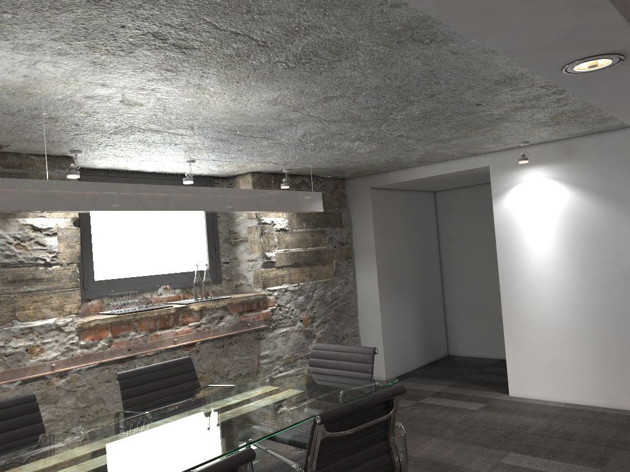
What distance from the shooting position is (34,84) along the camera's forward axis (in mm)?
2154

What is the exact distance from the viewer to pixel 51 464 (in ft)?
6.48

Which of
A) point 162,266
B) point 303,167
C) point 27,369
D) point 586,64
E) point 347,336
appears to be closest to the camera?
point 586,64

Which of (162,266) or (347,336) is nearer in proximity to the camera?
(162,266)

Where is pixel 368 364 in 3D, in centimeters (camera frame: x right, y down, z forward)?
(30, 72, 305)

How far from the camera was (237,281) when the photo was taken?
16.5ft

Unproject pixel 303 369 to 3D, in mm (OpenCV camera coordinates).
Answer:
(-67, 793, 3232)

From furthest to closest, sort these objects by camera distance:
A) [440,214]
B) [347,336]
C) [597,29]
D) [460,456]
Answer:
1. [440,214]
2. [347,336]
3. [460,456]
4. [597,29]

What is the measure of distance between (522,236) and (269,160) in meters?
2.23

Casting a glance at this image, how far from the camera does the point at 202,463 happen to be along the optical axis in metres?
1.88

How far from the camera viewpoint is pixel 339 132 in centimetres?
349

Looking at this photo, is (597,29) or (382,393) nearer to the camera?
(597,29)

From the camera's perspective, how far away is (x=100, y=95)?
93.0 inches

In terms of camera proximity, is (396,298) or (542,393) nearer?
(542,393)

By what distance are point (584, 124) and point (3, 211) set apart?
3.65m

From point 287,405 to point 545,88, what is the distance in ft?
6.74

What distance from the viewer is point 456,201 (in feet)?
21.4

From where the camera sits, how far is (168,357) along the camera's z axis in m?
4.03

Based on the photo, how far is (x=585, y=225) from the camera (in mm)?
4329

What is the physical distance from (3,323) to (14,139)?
1090 millimetres

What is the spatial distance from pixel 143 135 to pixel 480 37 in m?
2.12

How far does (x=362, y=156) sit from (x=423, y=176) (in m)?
1.01

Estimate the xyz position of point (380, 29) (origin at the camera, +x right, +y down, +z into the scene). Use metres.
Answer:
(0.23, -0.71, 1.88)
